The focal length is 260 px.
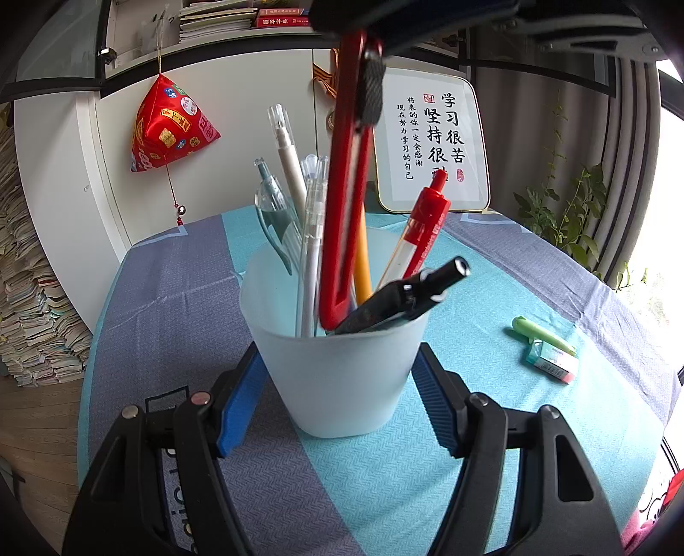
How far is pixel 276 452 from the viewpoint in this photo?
12.0 centimetres

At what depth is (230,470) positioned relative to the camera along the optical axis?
107 mm

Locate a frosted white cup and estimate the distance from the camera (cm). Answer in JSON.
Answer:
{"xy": [342, 376], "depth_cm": 8.4}

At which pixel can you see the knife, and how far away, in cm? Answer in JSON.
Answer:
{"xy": [342, 192], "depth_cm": 7.0}

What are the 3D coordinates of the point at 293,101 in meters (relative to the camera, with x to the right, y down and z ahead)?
(-0.112, -0.403, 0.487)

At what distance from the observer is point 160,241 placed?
323 mm

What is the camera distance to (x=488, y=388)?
146 mm

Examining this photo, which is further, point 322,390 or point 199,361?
point 199,361

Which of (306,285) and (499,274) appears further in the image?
(499,274)

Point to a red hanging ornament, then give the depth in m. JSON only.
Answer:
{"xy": [171, 123], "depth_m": 0.309}

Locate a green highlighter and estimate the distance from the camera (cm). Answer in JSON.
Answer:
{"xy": [543, 336], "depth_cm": 16.2}

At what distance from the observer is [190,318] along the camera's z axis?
20.0 cm

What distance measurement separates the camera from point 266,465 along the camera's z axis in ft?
0.37

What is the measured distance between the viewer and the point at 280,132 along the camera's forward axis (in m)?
0.09

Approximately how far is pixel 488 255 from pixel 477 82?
2.628 feet

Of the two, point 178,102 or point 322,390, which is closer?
point 322,390

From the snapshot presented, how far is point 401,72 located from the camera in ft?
1.00

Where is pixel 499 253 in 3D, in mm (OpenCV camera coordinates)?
(188, -31, 277)

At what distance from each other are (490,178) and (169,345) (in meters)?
0.97

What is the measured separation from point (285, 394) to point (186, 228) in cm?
35.5

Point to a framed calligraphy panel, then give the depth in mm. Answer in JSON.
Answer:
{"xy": [436, 145], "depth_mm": 337}

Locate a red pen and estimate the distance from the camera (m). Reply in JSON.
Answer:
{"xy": [423, 231], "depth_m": 0.092}
